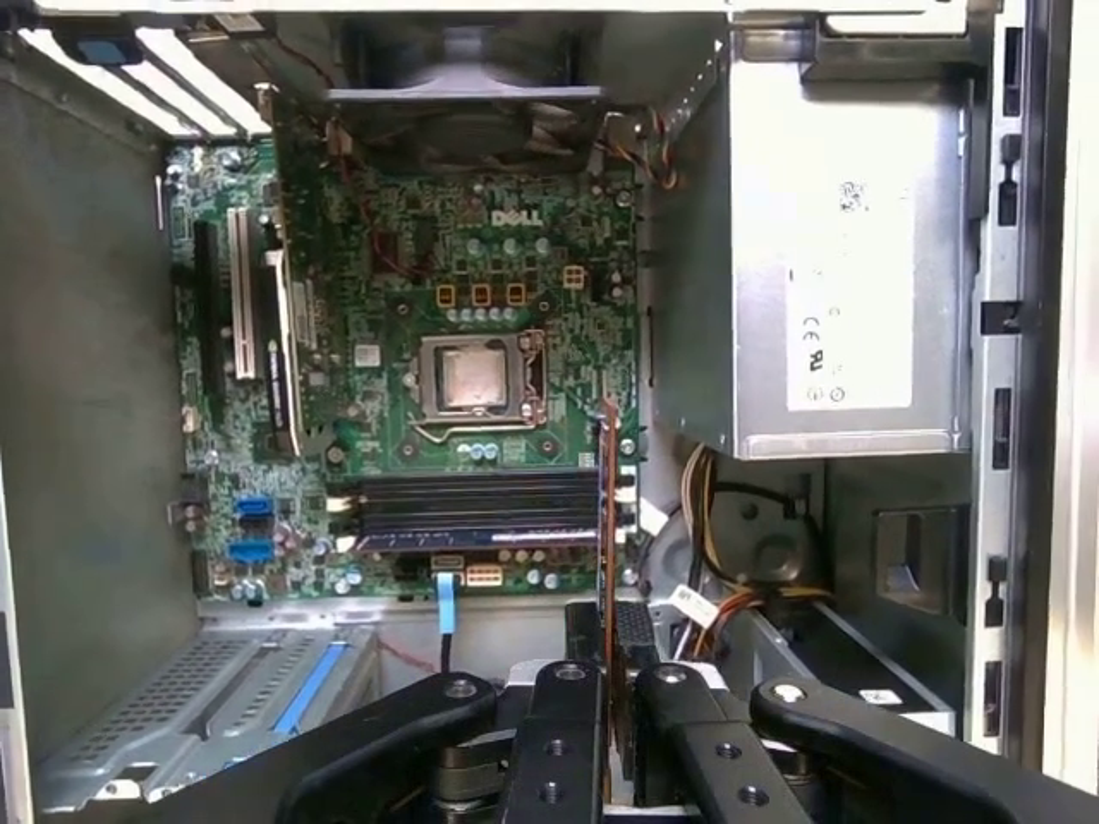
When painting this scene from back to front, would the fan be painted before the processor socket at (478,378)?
no

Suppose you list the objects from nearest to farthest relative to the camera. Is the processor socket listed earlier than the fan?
no

